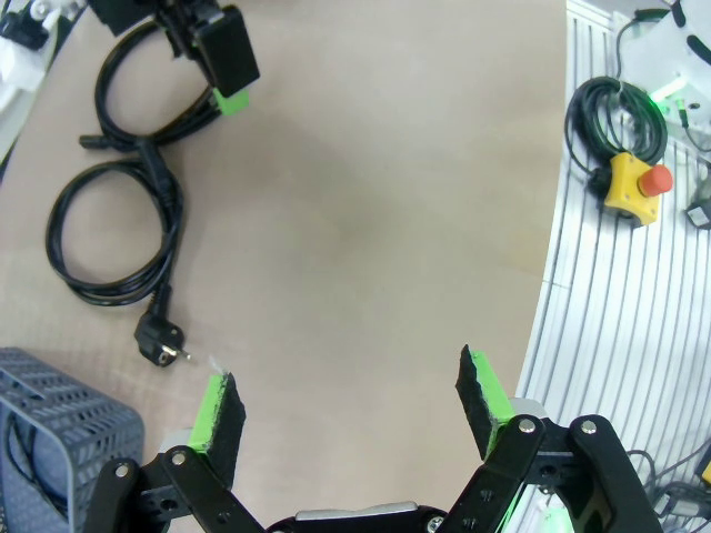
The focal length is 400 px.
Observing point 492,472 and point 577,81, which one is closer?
point 492,472

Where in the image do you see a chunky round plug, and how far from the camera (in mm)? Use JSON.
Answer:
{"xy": [161, 339], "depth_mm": 296}

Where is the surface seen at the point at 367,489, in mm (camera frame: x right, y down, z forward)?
(9, 185, 310)

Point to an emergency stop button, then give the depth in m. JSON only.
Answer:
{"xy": [633, 183], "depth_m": 0.431}

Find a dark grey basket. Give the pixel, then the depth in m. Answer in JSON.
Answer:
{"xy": [67, 405], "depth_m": 0.250}

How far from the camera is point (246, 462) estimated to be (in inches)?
12.29

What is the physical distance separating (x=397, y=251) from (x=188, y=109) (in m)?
0.23

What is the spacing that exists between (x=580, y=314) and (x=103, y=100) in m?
0.62

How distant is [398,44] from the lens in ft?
1.15

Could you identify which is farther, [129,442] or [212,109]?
[212,109]

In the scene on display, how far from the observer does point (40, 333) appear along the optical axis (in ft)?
1.05

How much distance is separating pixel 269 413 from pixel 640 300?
1.665 ft

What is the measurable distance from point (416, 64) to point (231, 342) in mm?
305

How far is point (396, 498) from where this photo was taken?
1.017 feet

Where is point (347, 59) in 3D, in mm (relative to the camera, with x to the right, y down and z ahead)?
(-9, -203, 349)

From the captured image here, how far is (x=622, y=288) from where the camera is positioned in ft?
1.56

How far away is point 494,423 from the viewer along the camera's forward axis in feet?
0.33

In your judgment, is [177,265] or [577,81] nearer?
[177,265]

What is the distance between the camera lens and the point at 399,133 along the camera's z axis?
0.34m

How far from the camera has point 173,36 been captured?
0.689 ft
